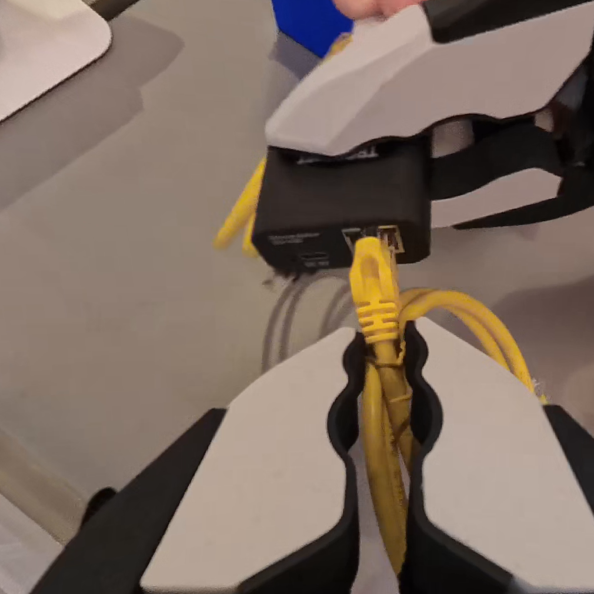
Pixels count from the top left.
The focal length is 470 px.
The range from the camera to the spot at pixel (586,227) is 38.4 cm.
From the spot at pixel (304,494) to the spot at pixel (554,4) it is 12.2 cm.
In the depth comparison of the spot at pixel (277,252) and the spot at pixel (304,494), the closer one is the spot at pixel (304,494).
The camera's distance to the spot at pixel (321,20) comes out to 42.6 cm.
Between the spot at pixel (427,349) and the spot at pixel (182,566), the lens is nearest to the spot at pixel (182,566).
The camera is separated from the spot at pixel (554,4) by 11.1 cm.
